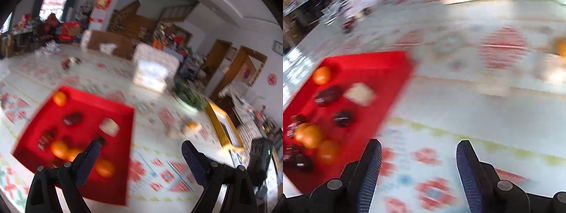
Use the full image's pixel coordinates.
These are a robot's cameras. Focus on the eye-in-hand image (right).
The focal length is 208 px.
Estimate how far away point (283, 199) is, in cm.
6.2
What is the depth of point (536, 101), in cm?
19.2
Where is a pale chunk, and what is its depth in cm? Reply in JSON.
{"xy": [360, 93], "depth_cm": 27.8}
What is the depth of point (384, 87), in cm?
25.8
